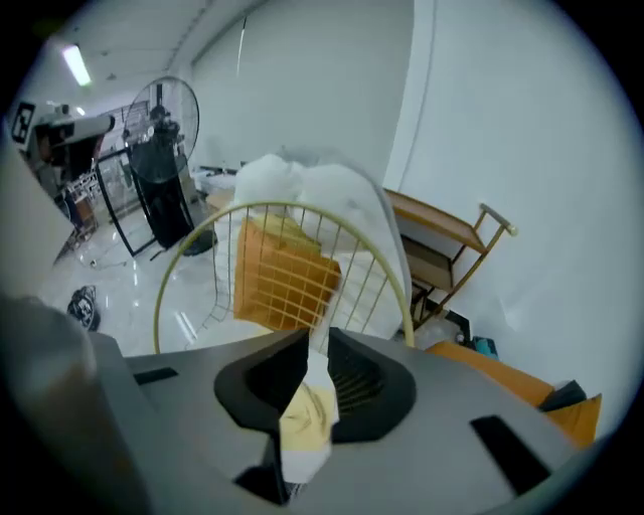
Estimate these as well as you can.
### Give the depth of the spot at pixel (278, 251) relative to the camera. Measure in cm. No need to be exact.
47

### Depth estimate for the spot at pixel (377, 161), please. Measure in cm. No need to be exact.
83

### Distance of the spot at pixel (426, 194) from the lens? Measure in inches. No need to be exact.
26

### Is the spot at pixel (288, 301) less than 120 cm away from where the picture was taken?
Yes.

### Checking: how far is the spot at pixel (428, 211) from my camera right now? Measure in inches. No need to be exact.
23

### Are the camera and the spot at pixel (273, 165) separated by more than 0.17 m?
Yes.

